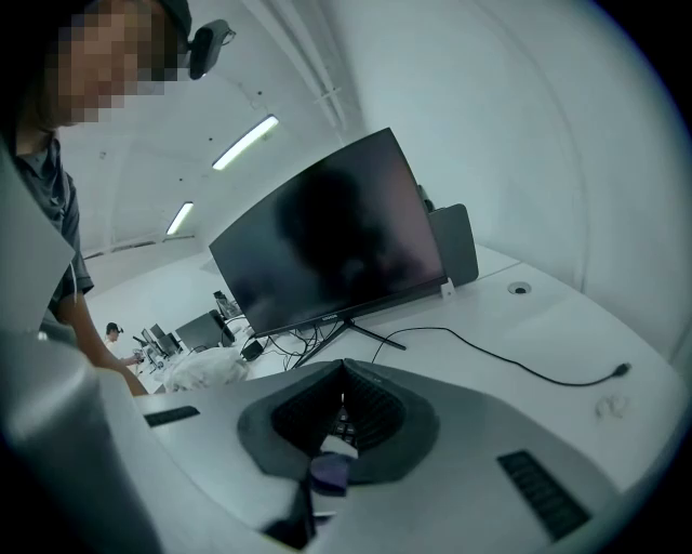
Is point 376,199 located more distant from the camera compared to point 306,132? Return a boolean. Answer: false
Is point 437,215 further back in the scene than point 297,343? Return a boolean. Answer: false
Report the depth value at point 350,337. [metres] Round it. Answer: Depth: 0.49 m.
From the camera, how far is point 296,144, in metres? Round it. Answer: Point 296,144 sits about 2.46 m away.
